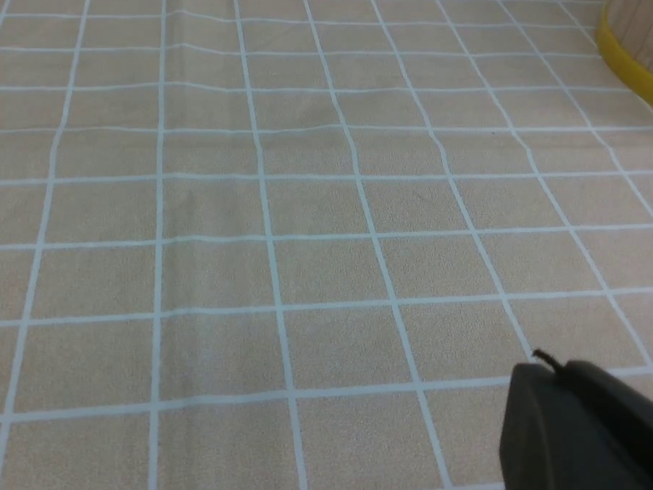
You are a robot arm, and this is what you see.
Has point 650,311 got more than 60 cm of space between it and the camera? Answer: no
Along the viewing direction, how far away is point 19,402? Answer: 21.9 cm
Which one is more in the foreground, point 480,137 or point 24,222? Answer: point 24,222
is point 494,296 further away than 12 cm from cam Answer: yes
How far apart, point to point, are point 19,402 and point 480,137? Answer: 26.2 cm
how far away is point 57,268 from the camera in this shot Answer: 26.2 cm
